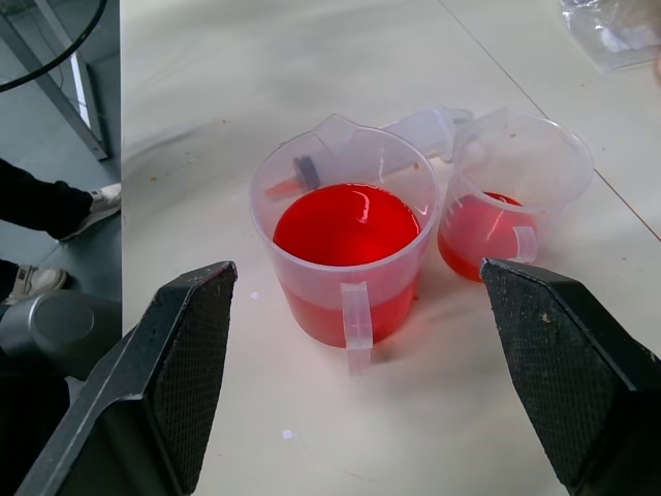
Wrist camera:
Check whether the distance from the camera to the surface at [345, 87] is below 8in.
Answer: Nope
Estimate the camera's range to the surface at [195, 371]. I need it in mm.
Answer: 72mm
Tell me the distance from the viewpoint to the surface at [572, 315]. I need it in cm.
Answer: 6.8cm
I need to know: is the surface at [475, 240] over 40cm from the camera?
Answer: Nope
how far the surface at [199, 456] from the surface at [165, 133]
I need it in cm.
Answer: 36.7cm
